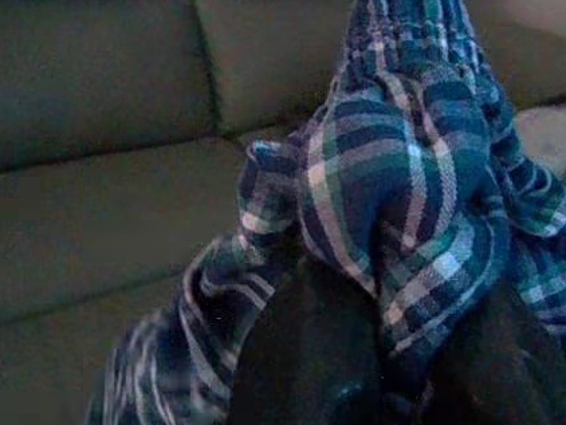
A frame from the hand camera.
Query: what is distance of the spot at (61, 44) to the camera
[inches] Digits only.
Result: 33.6
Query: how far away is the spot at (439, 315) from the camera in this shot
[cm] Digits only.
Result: 6.3
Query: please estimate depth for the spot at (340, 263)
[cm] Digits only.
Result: 6.8
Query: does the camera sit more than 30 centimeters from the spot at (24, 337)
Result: Yes.
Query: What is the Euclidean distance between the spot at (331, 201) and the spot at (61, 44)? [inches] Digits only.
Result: 35.2
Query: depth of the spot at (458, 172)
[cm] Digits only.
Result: 6.6
